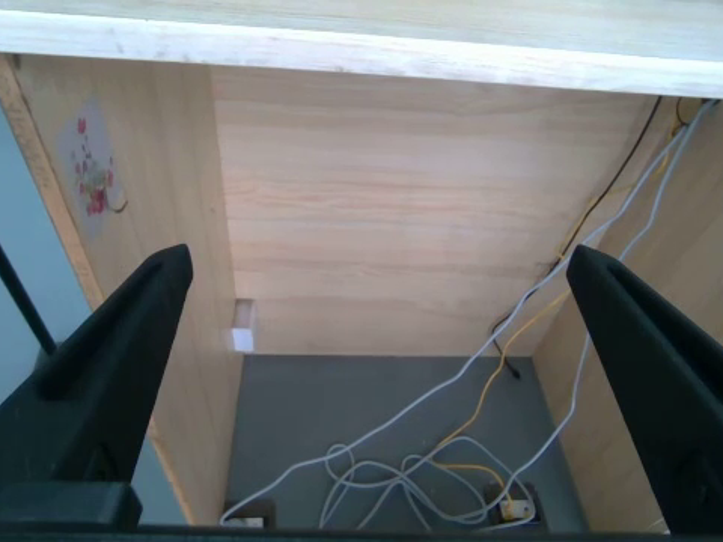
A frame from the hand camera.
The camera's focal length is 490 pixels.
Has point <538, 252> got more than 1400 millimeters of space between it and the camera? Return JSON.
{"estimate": false}
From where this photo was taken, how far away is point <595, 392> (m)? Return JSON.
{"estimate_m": 1.053}
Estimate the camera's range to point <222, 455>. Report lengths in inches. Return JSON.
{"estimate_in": 37.3}
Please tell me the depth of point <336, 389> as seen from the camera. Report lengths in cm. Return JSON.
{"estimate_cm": 118.9}
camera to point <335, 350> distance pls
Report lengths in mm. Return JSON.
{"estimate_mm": 1226}
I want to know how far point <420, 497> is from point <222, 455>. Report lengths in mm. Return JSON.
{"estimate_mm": 417}
